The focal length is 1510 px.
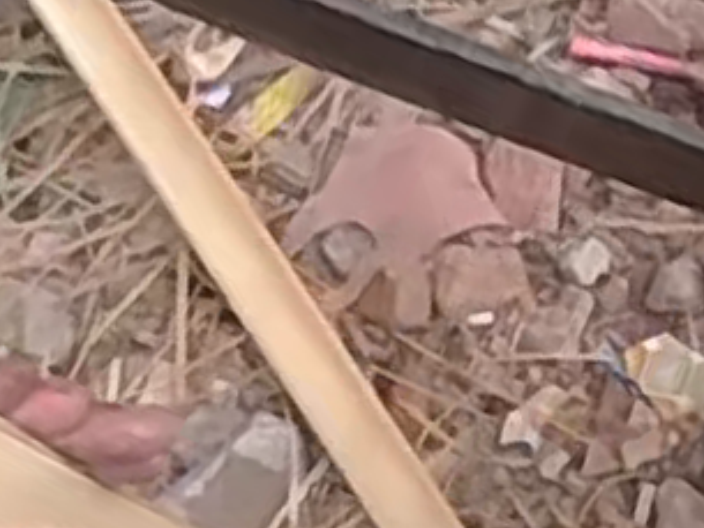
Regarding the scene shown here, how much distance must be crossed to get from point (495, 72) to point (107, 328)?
649 millimetres

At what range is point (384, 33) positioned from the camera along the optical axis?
37.0 cm

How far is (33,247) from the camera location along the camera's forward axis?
100.9cm

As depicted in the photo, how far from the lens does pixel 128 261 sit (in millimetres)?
989

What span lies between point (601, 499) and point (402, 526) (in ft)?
0.377

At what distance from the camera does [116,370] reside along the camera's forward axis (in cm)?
97.0

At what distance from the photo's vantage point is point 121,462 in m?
0.377

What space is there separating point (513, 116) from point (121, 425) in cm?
11.9

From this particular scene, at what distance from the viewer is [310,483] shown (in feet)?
2.935

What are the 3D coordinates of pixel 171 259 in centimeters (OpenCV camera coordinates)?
(-10.9, -0.2, 98.4)

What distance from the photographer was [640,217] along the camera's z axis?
0.949 meters

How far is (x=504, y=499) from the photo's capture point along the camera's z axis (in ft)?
2.892

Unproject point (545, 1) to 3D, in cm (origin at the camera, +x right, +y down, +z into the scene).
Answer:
(12.8, -17.5, 100.4)

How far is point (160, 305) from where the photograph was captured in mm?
978

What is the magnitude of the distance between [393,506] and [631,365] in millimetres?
164

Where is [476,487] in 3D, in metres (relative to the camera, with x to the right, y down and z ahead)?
(0.073, 0.132, 0.889)

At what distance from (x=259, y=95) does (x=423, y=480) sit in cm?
29.6
